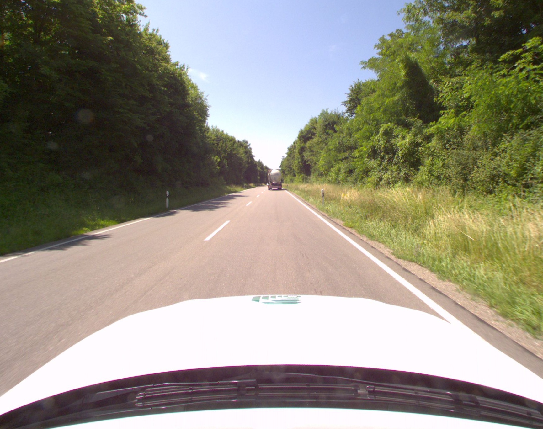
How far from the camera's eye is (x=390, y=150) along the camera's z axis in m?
19.8

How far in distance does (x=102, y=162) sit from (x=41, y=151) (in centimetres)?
392

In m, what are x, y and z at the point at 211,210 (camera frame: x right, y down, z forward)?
(-3.30, -0.25, 16.88)

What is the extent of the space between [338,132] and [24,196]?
1073 inches

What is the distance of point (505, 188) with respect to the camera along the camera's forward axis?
9.41 m

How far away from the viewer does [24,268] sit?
581 centimetres

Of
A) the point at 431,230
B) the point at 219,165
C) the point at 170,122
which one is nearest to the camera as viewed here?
the point at 431,230

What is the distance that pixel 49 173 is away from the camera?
1647 cm

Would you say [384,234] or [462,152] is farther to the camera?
[462,152]

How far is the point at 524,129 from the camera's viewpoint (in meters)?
9.60

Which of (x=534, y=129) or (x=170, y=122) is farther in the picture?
(x=170, y=122)

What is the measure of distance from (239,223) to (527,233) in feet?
26.9

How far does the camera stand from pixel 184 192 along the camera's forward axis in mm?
32614

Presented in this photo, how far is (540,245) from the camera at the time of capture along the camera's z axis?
395 cm

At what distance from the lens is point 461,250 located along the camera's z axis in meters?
5.85

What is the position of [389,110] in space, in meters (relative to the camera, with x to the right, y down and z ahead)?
(7.67, -6.66, 19.13)

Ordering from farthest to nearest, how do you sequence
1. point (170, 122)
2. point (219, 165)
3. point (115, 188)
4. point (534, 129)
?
point (219, 165)
point (170, 122)
point (115, 188)
point (534, 129)

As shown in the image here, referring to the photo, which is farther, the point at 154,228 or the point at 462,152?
the point at 462,152

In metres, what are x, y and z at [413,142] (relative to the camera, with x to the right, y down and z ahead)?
(7.96, -3.99, 16.65)

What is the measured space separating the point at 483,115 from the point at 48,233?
51.4 ft

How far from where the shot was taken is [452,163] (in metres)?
12.2

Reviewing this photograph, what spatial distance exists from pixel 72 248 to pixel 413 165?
53.8 feet

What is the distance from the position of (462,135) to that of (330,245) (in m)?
9.92
